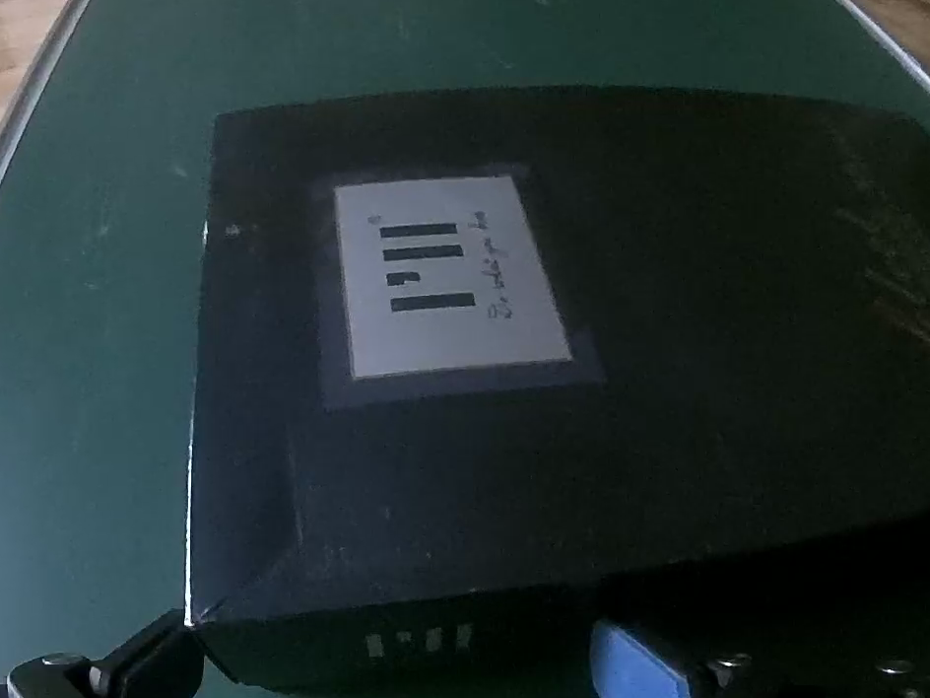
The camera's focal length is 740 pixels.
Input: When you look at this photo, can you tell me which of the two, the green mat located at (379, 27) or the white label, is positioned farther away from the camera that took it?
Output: green mat
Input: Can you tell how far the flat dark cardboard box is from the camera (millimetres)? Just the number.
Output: 152
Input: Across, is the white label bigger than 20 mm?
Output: Yes.
